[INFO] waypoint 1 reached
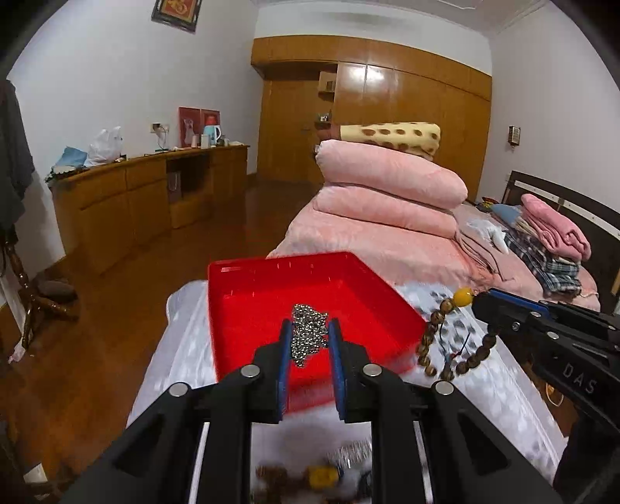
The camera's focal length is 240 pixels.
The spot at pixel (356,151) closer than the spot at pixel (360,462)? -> No
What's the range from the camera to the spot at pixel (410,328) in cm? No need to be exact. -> 29cm
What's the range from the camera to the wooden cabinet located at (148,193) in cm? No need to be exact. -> 127cm
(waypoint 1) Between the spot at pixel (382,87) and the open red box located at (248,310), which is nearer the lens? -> The open red box located at (248,310)
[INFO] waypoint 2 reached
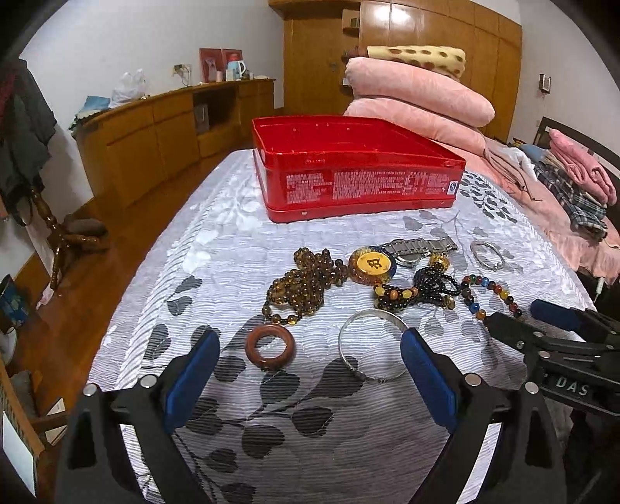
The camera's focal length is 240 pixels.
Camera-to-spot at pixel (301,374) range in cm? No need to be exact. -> 12cm
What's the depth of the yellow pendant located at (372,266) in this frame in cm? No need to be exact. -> 17cm
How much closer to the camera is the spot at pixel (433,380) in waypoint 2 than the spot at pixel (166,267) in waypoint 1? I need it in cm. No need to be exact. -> 117cm
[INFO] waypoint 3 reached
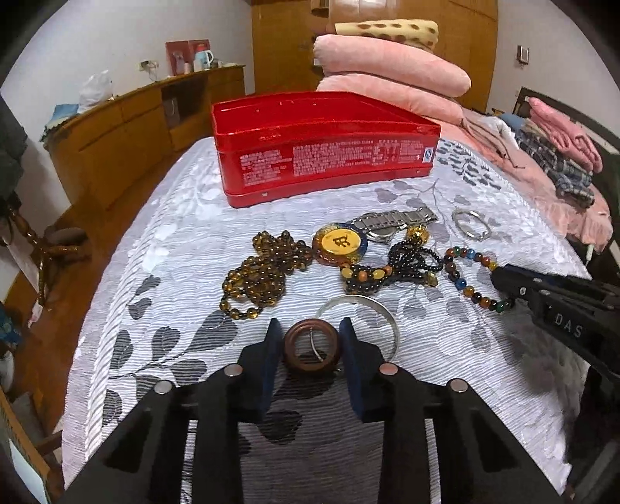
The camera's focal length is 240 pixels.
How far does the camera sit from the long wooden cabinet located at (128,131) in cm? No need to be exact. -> 97cm
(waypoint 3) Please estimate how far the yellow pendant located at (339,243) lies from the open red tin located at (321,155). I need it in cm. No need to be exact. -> 9cm
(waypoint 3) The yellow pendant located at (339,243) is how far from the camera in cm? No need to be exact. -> 16cm
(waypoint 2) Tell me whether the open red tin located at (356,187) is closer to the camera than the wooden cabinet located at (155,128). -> Yes
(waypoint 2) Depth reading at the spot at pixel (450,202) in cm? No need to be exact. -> 26cm
